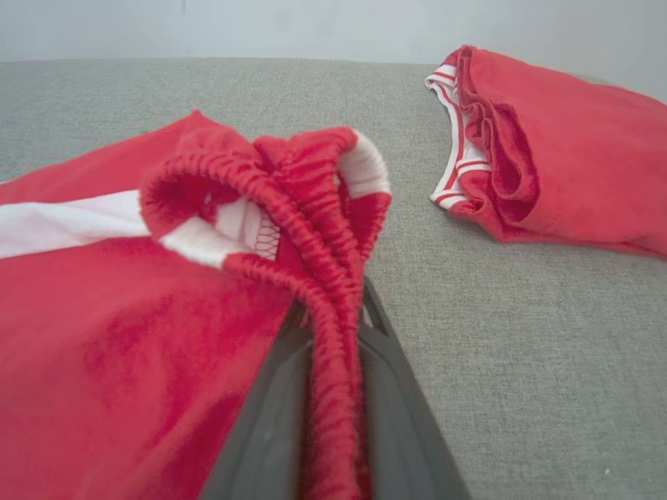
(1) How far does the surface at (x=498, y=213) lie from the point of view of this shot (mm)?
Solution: 172 millimetres
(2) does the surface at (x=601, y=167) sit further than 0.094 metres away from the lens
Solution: yes
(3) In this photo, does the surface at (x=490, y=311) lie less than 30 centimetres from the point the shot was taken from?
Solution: yes
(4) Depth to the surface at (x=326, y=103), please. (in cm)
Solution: 25.3 centimetres
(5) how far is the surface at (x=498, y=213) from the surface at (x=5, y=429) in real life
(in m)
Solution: 0.222 metres
